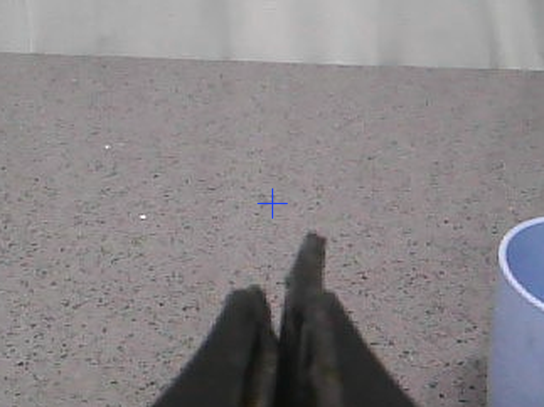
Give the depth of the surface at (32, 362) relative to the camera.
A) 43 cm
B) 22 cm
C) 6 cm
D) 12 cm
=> A
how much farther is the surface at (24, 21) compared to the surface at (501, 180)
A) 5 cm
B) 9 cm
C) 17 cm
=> C
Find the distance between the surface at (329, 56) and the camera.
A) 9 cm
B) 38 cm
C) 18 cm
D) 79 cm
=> D
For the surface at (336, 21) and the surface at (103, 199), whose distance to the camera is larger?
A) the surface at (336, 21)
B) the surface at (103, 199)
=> A
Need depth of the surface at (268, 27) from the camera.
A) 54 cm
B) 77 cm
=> B
